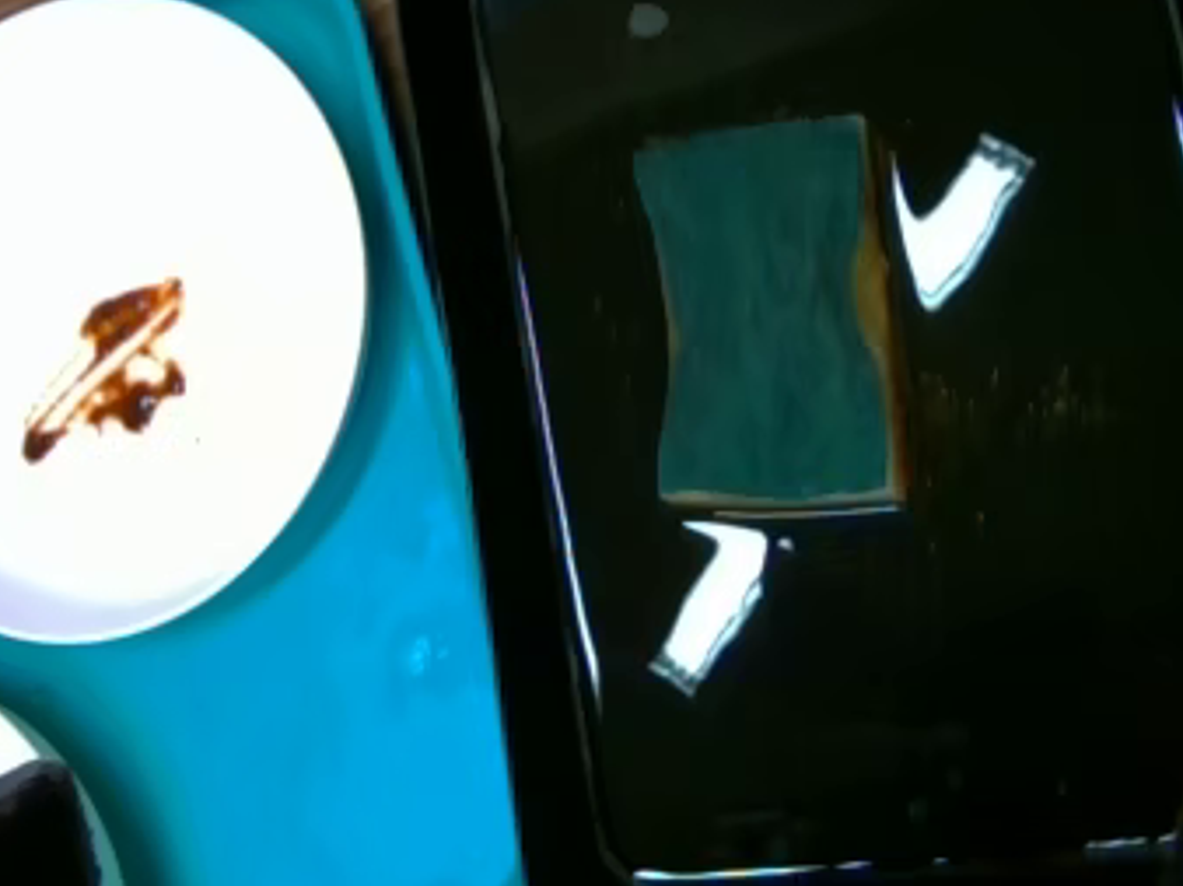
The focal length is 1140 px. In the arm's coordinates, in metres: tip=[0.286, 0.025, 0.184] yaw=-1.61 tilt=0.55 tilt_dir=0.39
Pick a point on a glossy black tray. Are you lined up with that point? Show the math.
Glossy black tray: at (869, 698)
Spot straight below the gripper: (820, 609)
Error right in the picture ≈ 0.012 m
Error up in the picture ≈ -0.021 m
Picture right, in the arm's axes = (cos(yaw), sin(yaw)) = (cos(-1.61), sin(-1.61)) = (-0.039, -0.999)
Picture up, in the arm's axes = (-sin(yaw), cos(yaw)) = (0.999, -0.039)
Move = error right × picture right + error up × picture up = 0.012 × (-0.039, -0.999) + (-0.021) × (0.999, -0.039) = (-0.021, -0.011) m
New position = tip + move = (0.286, 0.025) + (-0.021, -0.011) = (0.265, 0.014) m
Distance to move = √((-0.021)² + (-0.011)²) = 0.024 m
Lined up (within 0.02 m)? 0.024 ≥ 0.02, so no
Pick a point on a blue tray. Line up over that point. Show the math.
Blue tray: at (278, 730)
Spot straight below the gripper: (820, 609)
Error right in the picture ≈ -0.150 m
Error up in the picture ≈ -0.039 m
Picture right, in the arm's axes = (cos(yaw), sin(yaw)) = (cos(-1.61), sin(-1.61)) = (-0.039, -0.999)
Picture up, in the arm's axes = (-sin(yaw), cos(yaw)) = (0.999, -0.039)
Move = error right × picture right + error up × picture up = -0.150 × (-0.039, -0.999) + (-0.039) × (0.999, -0.039) = (-0.033, 0.151) m
New position = tip + move = (0.286, 0.025) + (-0.033, 0.151) = (0.253, 0.176) m
Distance to move = √((-0.033)² + 0.151²) = 0.155 m
Lined up before moving (within 0.02 m)? 0.155 ≥ 0.02, so no
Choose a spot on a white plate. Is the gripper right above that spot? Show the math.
White plate: at (110, 159)
Spot straight below the gripper: (820, 609)
Error right in the picture ≈ -0.211 m
Error up in the picture ≈ 0.128 m
Picture right, in the arm's axes = (cos(yaw), sin(yaw)) = (cos(-1.61), sin(-1.61)) = (-0.039, -0.999)
Picture up, in the arm's axes = (-sin(yaw), cos(yaw)) = (0.999, -0.039)
Move = error right × picture right + error up × picture up = -0.211 × (-0.039, -0.999) + 0.128 × (0.999, -0.039) = (0.136, 0.206) m
New position = tip + move = (0.286, 0.025) + (0.136, 0.206) = (0.422, 0.231) m
Distance to move = √(0.136² + 0.206²) = 0.247 m
Lined up (within 0.02 m)? 0.247 ≥ 0.02, so no
